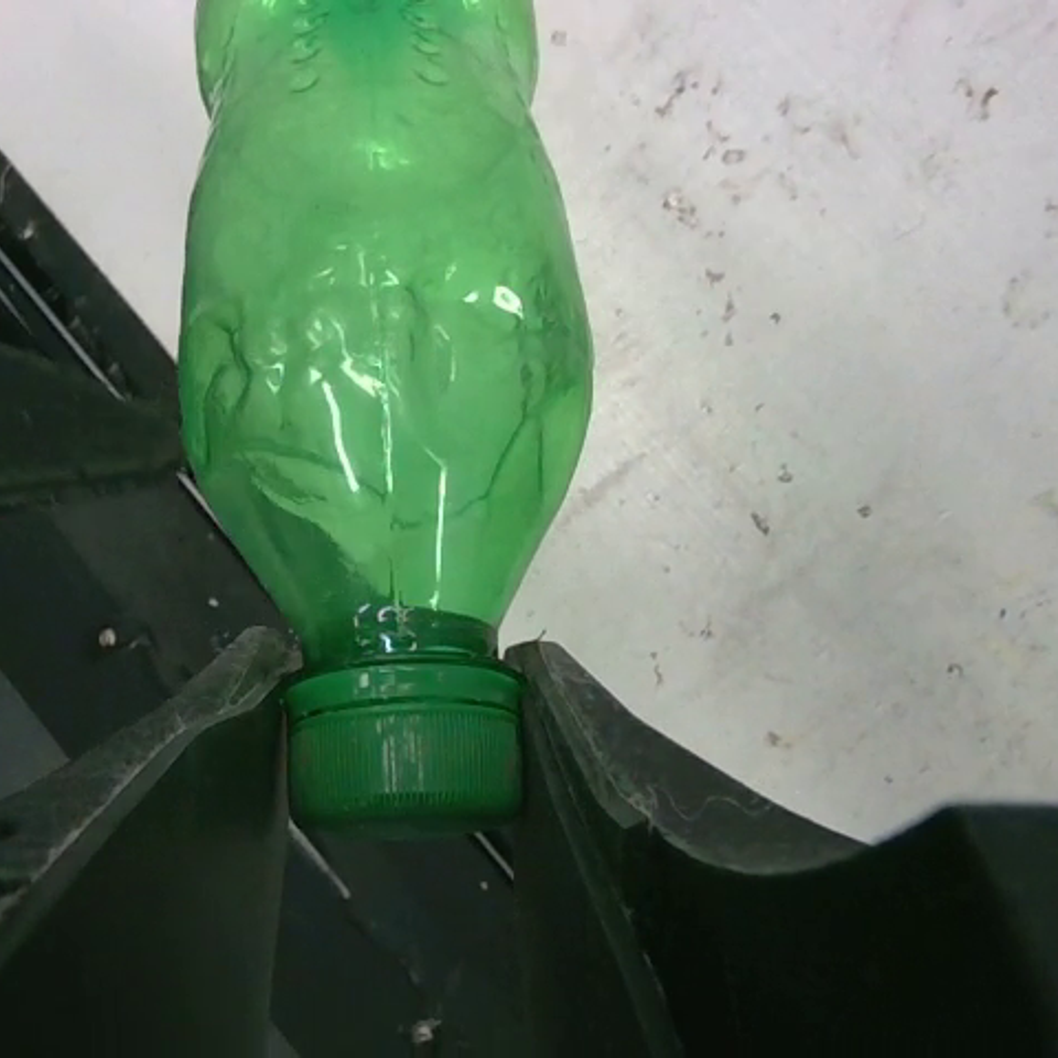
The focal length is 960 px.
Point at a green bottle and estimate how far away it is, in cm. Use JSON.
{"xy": [382, 336], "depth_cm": 11.5}
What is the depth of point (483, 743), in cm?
10.9
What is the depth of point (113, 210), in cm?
48.3
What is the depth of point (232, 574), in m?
0.467
